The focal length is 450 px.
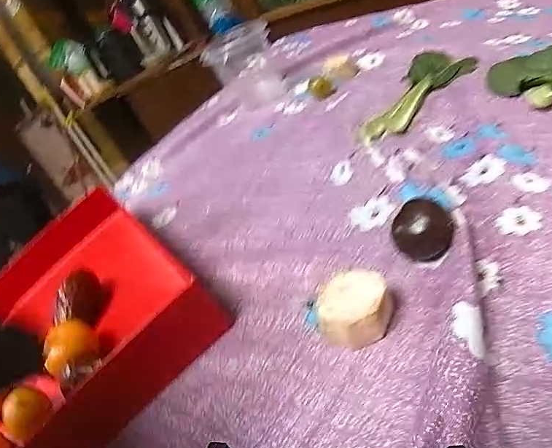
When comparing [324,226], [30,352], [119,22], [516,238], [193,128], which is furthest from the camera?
[119,22]

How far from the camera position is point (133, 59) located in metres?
1.68

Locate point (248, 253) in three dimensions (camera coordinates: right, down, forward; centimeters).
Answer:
(-1.6, 1.7, 26.1)

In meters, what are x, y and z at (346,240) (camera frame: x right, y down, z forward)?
(0.036, 0.008, 0.231)

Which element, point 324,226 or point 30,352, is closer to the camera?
point 30,352

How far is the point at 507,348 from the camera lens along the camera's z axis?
139 mm

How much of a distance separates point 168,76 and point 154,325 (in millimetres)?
1519

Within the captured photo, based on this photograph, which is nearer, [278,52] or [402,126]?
[402,126]

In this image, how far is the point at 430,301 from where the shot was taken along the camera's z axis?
0.17m

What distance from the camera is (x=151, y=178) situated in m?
0.45

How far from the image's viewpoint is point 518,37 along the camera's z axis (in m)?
0.38

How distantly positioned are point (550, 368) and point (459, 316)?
0.04m

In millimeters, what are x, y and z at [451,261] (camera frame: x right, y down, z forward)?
(75, 14, 183)

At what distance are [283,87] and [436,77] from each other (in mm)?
192

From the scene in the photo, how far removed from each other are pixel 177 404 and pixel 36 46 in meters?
2.24

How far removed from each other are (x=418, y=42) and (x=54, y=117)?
2.12 meters

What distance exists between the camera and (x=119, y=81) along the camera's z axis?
1712 millimetres

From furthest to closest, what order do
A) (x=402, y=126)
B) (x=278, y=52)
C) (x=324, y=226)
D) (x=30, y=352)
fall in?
(x=278, y=52) > (x=402, y=126) > (x=324, y=226) > (x=30, y=352)

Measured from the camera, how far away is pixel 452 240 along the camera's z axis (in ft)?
0.61

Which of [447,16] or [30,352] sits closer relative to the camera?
[30,352]

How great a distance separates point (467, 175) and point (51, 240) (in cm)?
34.1

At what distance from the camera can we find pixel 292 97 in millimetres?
459

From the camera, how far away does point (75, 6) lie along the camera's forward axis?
1.94 metres
